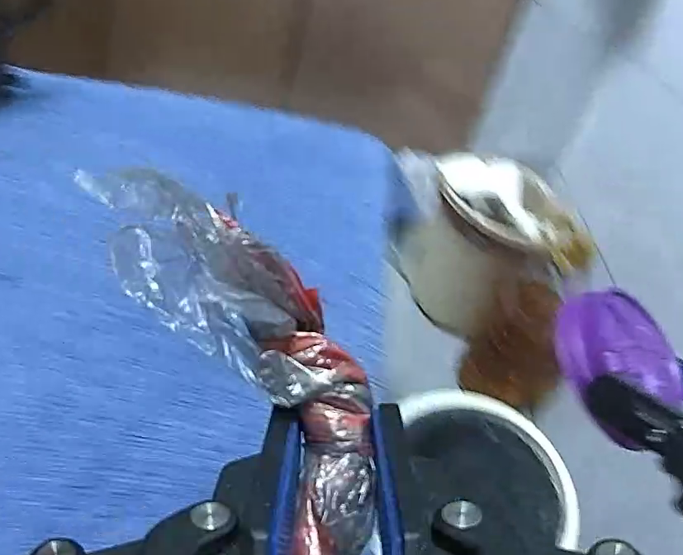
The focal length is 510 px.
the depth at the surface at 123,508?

191 mm

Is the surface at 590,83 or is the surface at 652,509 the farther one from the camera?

the surface at 590,83

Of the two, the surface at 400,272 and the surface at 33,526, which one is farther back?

the surface at 400,272

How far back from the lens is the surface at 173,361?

255 mm

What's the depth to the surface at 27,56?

720 mm

